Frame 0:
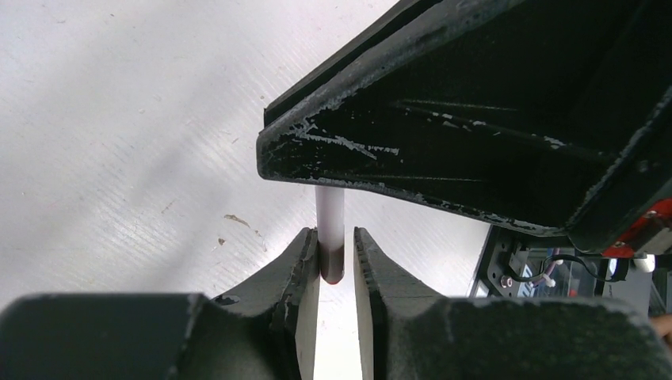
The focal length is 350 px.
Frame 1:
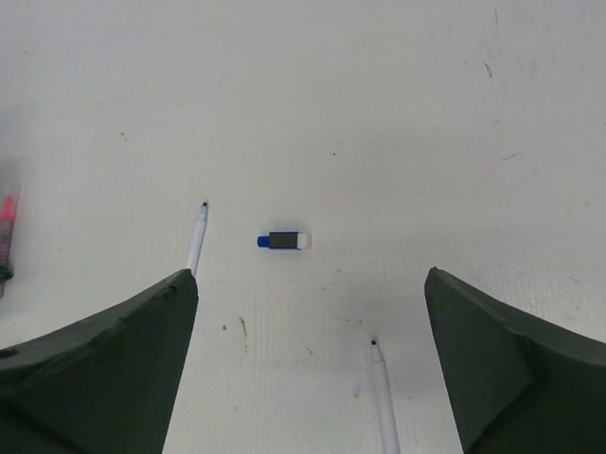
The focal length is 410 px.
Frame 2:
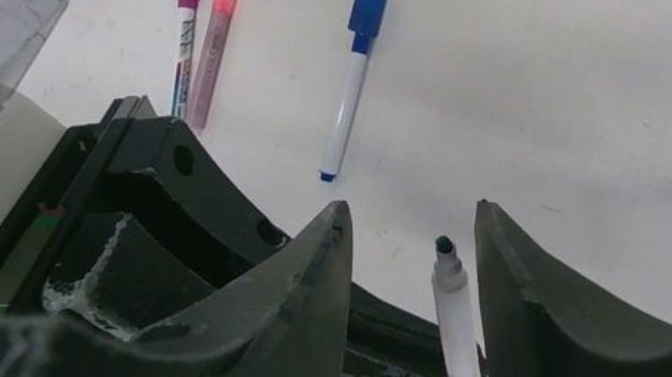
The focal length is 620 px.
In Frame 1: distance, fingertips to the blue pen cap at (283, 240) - 0.162 m
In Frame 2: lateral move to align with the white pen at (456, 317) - 0.010 m to the right
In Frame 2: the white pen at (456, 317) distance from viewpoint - 0.160 m
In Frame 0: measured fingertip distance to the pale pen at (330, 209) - 0.041 m
